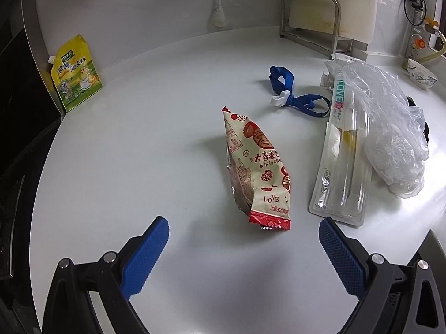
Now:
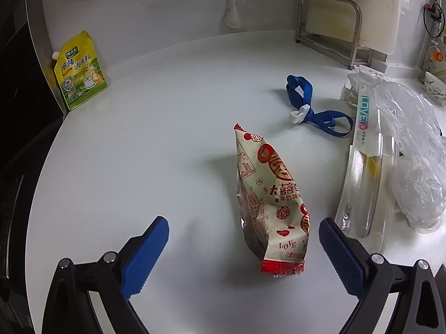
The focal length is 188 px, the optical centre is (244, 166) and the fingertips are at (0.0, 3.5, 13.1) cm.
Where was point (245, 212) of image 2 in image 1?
[235, 180]
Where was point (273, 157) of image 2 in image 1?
[257, 131]
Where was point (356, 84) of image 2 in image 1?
[332, 70]
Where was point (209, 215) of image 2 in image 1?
[203, 190]
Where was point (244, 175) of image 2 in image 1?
[232, 149]
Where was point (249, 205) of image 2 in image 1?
[238, 175]
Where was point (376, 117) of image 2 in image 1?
[350, 97]
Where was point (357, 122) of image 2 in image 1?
[333, 102]
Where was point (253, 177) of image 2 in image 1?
[240, 150]
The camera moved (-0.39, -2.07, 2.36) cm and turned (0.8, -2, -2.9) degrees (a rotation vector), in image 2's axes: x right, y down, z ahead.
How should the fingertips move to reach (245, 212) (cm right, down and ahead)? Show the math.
Same point in image 1: (235, 180)
Lens distortion: small
Corrected for the turn = (235, 180) rotated by (-0.8, 2, 2.9) degrees = (241, 182)
Parallax in y = 182 − 212 = -30 px
Pixels from centre = 182 − 166 = 16 px
Depth = (focal length × move down − pixels from centre × move ahead) ÷ parallax = (188 × (-2.07) − 16 × 2.36) ÷ (-30) = (-389.16 − 37.76) ÷ (-30) = -426.92 ÷ (-30) = 14.2 cm
Right of the camera = (x − centre x) × depth ÷ focal length = (245 − 244) × 14.2 ÷ 188 = 0.1 cm
Down from the camera = (y − centre y) × depth ÷ focal length = (212 − 166) × 14.2 ÷ 188 = 3.5 cm
Offset = (right, down, depth) − fingertips = (0.1, 3.5, 14.2) − (0.0, 3.5, 13.1) = (0.1, 0.0, 1.1) cm
Would the fingertips close on that exact spot? maybe
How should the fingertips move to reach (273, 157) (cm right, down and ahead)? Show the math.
Same point in image 1: (257, 131)
Lens distortion: small
Corrected for the turn = (257, 131) rotated by (-0.8, 2, 2.9) degrees = (265, 134)
Parallax in y = 134 − 157 = -23 px
Pixels from centre = 134 − 166 = -32 px
Depth = (focal length × move down − pixels from centre × move ahead) ÷ parallax = (188 × (-2.07) − (-32) × 2.36) ÷ (-23) = (-389.16 − (-75.52)) ÷ (-23) = -313.64 ÷ (-23) = 13.6 cm
Right of the camera = (x − centre x) × depth ÷ focal length = (273 − 244) × 13.6 ÷ 188 = 2.1 cm
Down from the camera = (y − centre y) × depth ÷ focal length = (157 − 166) × 13.6 ÷ 188 = -0.7 cm
Offset = (right, down, depth) − fingertips = (2.1, -0.7, 13.6) − (0.0, 3.5, 13.1) = (2.1, -4.2, 0.5) cm
Would the fingertips close on that exact spot? no
